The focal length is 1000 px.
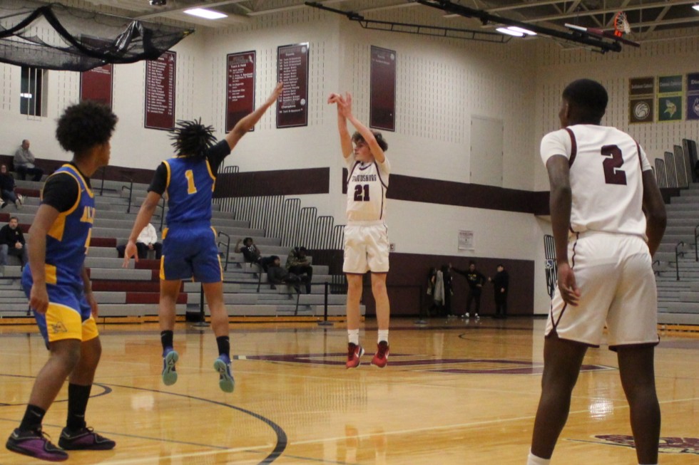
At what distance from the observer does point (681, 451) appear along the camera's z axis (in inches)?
202

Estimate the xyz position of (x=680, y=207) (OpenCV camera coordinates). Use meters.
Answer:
(9.82, -0.74, 29.70)

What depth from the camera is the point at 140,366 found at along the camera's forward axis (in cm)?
958

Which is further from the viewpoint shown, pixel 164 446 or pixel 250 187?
pixel 250 187

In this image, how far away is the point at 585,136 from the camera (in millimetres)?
4215

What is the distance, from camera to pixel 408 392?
25.0ft

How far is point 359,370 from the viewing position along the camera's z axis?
9312mm

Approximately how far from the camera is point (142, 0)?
25.4 m

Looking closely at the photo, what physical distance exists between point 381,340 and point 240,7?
1888 centimetres

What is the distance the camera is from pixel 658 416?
404 centimetres

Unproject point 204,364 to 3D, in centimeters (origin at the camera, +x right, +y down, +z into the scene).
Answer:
(-145, 132, 998)

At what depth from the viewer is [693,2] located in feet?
81.0

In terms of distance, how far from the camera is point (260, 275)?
23406mm

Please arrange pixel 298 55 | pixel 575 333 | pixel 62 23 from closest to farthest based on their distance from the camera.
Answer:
pixel 575 333, pixel 62 23, pixel 298 55

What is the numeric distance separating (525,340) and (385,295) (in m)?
6.95

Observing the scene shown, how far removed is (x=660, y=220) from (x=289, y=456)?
6.65ft

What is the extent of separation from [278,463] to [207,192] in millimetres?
2846

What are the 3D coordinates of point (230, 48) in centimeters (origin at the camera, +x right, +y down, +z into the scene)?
(-336, -522, 2825)

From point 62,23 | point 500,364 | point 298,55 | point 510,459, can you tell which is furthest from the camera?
point 298,55

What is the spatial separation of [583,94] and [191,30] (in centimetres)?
1092

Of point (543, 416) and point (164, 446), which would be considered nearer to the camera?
point (543, 416)

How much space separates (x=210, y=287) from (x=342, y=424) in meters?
1.68

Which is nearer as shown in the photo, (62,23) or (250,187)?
(62,23)
